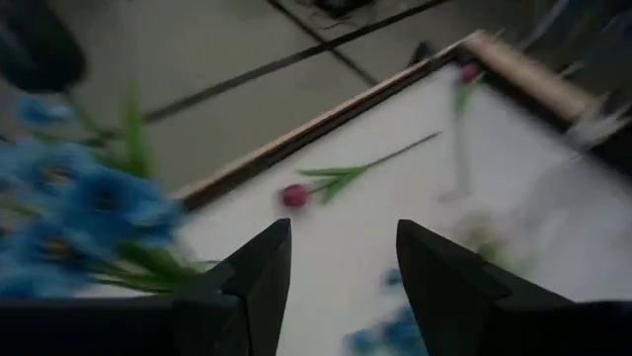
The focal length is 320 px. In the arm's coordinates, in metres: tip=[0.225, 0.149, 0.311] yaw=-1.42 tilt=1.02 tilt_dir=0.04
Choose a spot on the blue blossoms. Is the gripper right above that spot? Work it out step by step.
Blue blossoms: pixel (70, 209)
Where the gripper would land: below the picture
Gap right in the picture ≈ -0.103 m
Gap up in the picture ≈ 0.014 m
Picture right, in the arm's axes = (cos(yaw), sin(yaw)) = (cos(-1.42), sin(-1.42)) = (0.150, -0.989)
Picture up, in the arm's axes = (-sin(yaw), cos(yaw)) = (0.989, 0.150)
Move = gap right × picture right + gap up × picture up = -0.103 × (0.150, -0.989) + 0.014 × (0.989, 0.150) = (-0.002, 0.104) m
Target = tip + move = (0.225, 0.149) + (-0.002, 0.104) = (0.223, 0.253) m
Distance to move = √((-0.002)² + 0.104²) = 0.104 m
Lined up (within 0.02 m)? 0.104 ≥ 0.02, so no
